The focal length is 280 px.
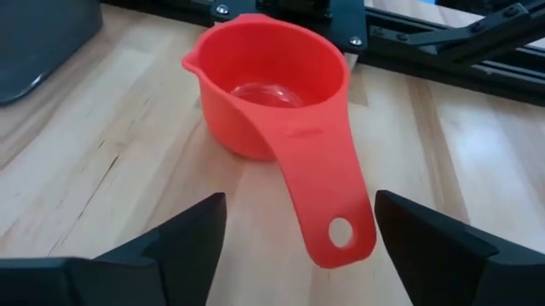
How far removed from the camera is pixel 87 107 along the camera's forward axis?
0.173 metres

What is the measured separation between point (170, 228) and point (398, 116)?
18.3cm

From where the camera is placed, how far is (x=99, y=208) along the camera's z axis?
131 millimetres

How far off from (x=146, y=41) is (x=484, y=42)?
270 millimetres

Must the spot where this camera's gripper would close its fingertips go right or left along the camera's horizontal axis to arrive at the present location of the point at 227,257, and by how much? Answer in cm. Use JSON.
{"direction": "left", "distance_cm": 3.1}

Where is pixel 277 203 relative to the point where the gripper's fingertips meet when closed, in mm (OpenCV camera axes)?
(-9, 6, 36)

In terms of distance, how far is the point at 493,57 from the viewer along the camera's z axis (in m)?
0.237

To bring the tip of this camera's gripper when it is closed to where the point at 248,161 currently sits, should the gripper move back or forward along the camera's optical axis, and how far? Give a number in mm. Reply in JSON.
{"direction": "forward", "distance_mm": 52}

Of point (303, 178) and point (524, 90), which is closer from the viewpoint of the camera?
point (303, 178)

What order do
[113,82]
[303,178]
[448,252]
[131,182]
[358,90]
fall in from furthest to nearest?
[358,90], [113,82], [131,182], [303,178], [448,252]

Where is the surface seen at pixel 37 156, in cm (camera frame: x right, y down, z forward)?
(-12.7, 0.1, 14.5)

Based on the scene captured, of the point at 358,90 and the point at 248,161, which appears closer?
the point at 248,161

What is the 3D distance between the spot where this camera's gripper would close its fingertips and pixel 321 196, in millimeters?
10

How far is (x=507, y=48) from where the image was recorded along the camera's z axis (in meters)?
0.207

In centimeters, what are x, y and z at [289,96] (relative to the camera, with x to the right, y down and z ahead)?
(1.0, -4.0, 18.8)

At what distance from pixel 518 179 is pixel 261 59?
0.182 metres

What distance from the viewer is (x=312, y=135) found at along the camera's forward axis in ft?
0.370

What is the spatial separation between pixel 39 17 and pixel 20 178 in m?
0.102

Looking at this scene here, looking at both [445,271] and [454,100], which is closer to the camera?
[445,271]

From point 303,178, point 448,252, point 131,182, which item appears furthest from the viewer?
point 131,182

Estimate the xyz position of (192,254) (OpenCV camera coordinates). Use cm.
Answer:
(-2.2, 2.6, 7.3)

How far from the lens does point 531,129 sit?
8.22 inches

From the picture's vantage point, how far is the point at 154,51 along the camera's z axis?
0.220 m

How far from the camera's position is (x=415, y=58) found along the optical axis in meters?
0.231

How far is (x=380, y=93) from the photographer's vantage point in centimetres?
21.9

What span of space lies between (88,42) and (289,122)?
0.646ft

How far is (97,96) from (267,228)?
0.143 metres
